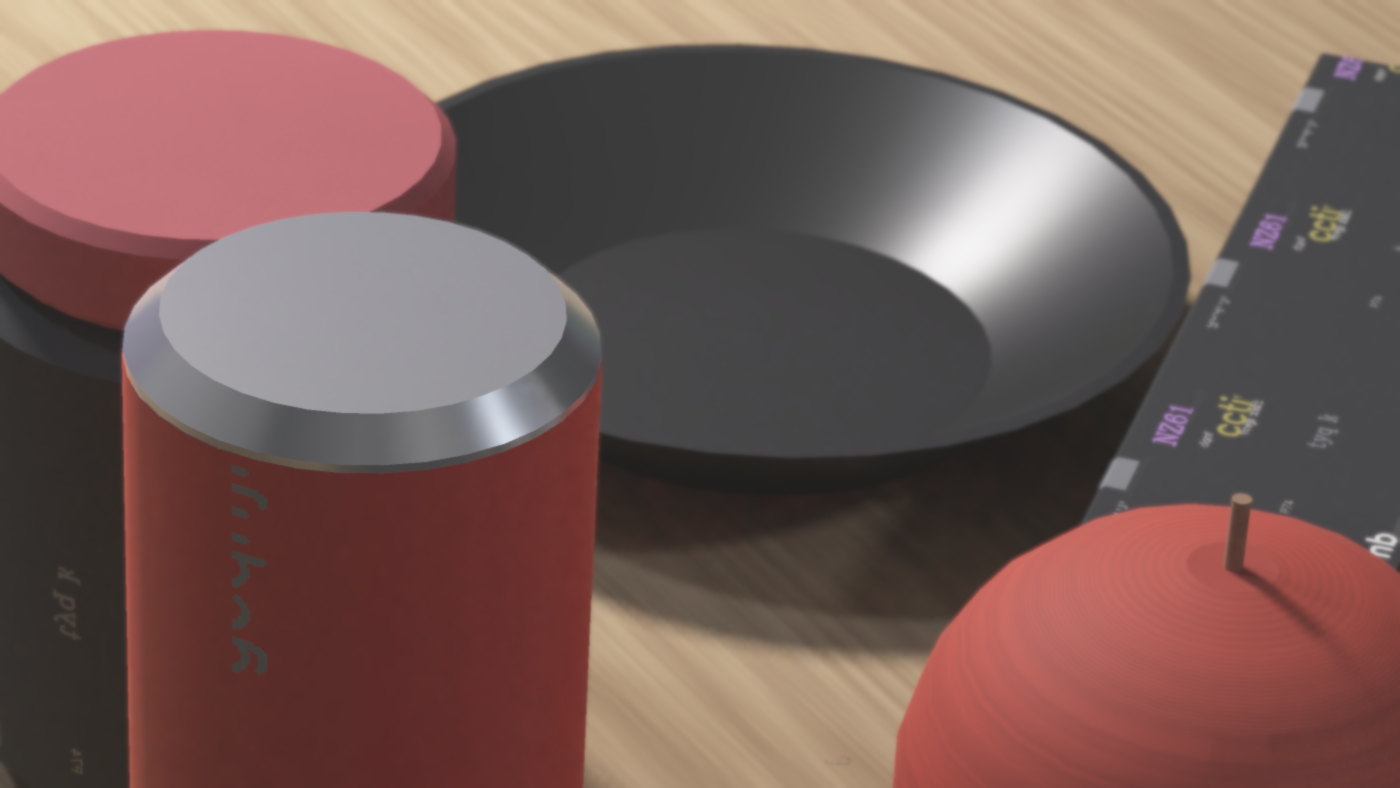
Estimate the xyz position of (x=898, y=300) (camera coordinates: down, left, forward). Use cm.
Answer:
(-1.6, -3.4, 77.7)

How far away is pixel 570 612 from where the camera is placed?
51.2 cm

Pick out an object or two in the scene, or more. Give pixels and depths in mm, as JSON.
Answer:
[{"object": "plate", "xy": [818, 255], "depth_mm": 790}]

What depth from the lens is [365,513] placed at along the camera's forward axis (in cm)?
48.7

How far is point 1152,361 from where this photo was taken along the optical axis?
2.533 ft

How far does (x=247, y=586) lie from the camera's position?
0.49m

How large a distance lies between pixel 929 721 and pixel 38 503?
0.413ft

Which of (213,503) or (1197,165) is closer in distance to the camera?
(213,503)

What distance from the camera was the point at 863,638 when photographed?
695mm

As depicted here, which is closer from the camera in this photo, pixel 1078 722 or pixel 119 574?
pixel 1078 722

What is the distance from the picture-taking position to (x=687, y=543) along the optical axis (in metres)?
0.72

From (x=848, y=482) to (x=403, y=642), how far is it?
0.769 feet

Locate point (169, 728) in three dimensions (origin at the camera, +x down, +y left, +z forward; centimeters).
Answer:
(3.8, 6.0, 51.2)

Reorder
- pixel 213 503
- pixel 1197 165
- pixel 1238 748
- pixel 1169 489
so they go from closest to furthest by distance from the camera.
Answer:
pixel 213 503
pixel 1238 748
pixel 1169 489
pixel 1197 165

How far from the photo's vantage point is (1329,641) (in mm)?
568

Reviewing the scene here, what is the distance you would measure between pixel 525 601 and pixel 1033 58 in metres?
0.39

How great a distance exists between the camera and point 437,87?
2.778ft

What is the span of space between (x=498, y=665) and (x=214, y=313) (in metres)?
0.05
